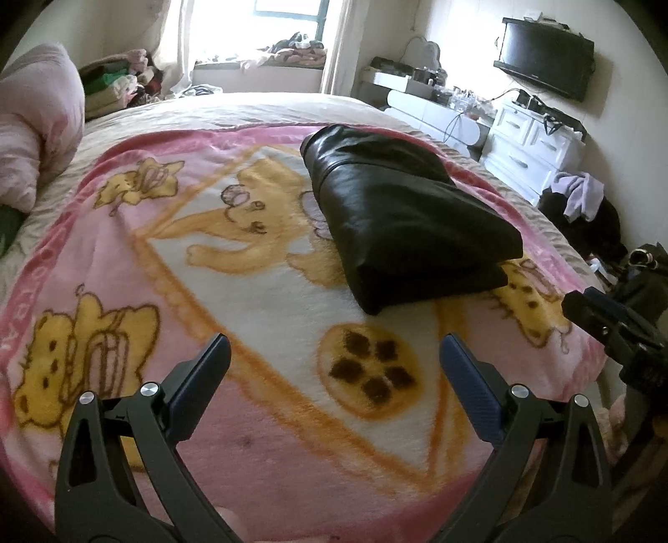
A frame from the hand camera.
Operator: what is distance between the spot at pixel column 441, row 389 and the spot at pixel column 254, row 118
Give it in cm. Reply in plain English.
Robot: The actual distance between the spot at pixel column 441, row 389 and the spot at pixel column 254, row 118 is close to 91.9 centimeters.
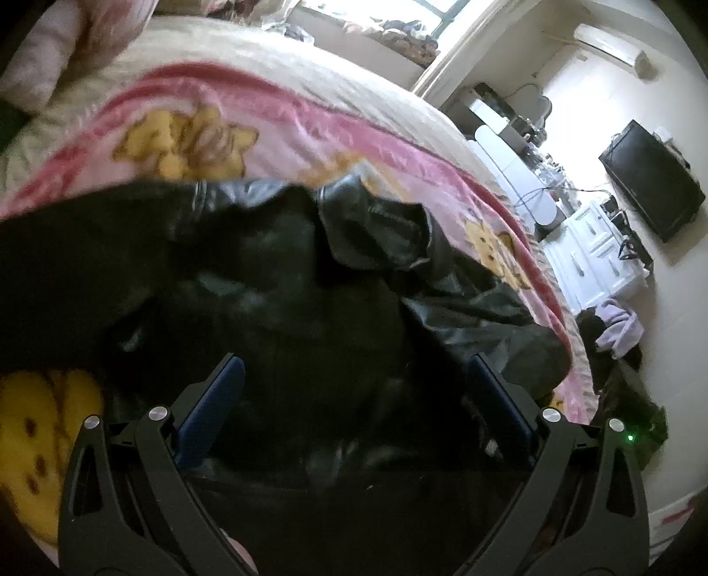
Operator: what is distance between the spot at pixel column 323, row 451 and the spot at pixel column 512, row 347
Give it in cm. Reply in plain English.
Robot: The actual distance between the spot at pixel column 323, row 451 and the spot at pixel column 512, row 347 is close to 18.0 centimeters.
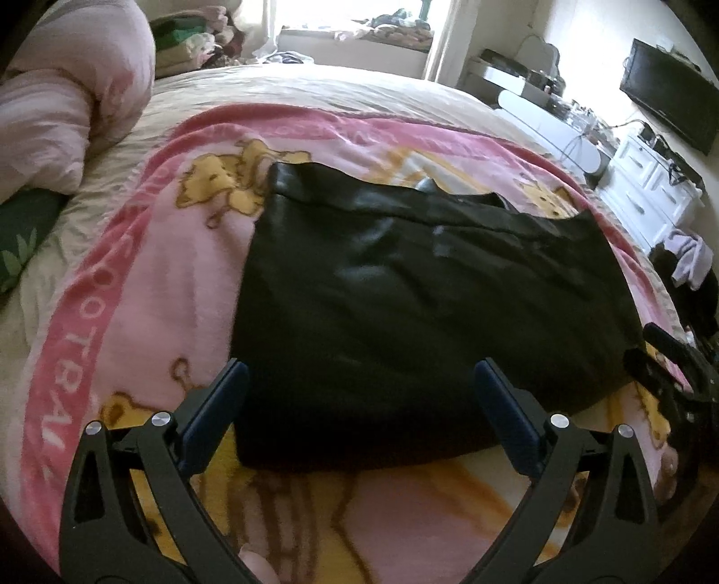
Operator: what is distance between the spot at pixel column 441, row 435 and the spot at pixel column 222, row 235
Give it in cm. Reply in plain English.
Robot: The actual distance between the spot at pixel column 441, row 435 and the spot at pixel column 222, row 235 is close to 26.4 centimeters.
